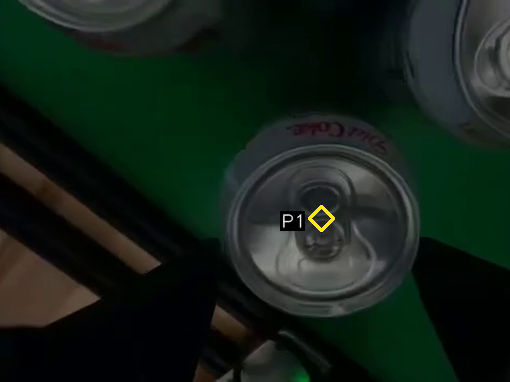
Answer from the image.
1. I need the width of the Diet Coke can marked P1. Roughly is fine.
6 cm
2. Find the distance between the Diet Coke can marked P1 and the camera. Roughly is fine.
10 cm
